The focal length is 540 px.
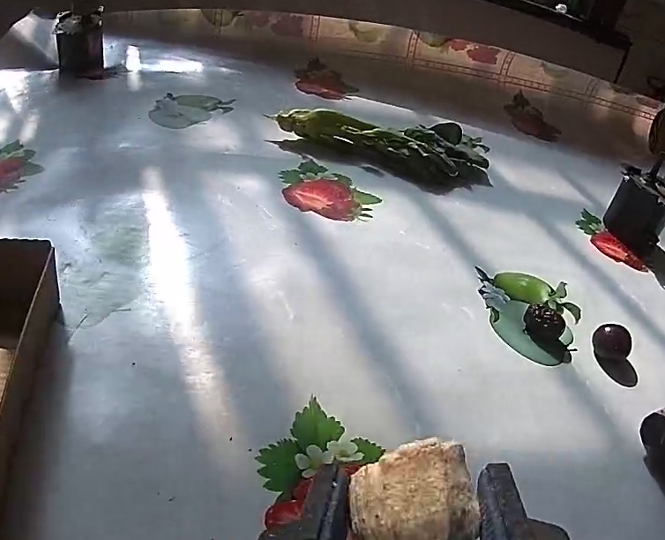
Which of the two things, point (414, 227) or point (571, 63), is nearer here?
point (414, 227)

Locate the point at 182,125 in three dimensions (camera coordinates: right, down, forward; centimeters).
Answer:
(-13.8, -13.1, 46.7)

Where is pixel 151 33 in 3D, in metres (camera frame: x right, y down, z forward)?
(-0.236, -0.300, 0.616)

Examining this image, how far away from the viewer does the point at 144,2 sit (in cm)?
111.3

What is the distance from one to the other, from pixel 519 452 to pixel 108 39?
0.65 metres

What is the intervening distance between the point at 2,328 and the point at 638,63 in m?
1.55

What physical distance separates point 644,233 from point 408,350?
11.47 inches

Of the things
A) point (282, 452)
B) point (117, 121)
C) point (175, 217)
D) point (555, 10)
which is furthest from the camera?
point (555, 10)

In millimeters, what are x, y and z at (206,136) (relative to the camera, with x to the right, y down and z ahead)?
(-111, -117, 456)

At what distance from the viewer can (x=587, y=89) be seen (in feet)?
2.11

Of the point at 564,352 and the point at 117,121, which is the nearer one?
the point at 564,352

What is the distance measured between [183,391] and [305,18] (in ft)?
1.74

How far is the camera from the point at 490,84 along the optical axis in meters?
0.65

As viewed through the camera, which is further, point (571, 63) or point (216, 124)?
point (571, 63)

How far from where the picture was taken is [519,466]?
236mm

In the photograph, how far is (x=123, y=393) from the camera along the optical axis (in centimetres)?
23.4

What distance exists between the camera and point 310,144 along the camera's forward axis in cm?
47.5

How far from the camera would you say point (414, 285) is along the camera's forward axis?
1.097 ft

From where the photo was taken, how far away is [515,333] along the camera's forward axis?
1.031 ft

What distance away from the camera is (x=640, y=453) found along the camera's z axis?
25.1cm

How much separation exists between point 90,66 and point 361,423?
1.775ft

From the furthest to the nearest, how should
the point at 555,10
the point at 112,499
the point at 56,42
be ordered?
the point at 555,10, the point at 56,42, the point at 112,499

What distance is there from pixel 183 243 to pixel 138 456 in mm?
151
